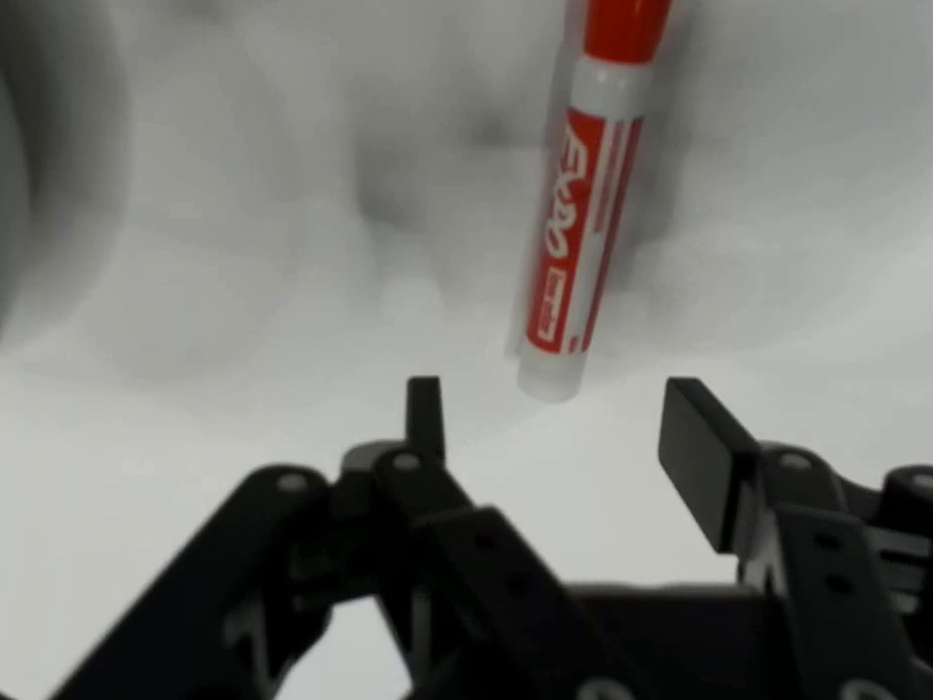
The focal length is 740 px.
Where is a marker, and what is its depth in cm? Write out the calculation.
Position in the image: (596, 144)
Opposite edges: (552, 174), (625, 191)
Size in pixels = sqrt((625 - 552)**2 + (191 - 174)**2) = 75 px
True size ~ 1.7 cm
Depth = focal length * true size / size in pixels = 740 * 1.7 / 75 = 16.8 cm
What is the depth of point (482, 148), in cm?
18.1
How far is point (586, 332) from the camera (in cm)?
19.3
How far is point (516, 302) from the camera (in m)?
0.20
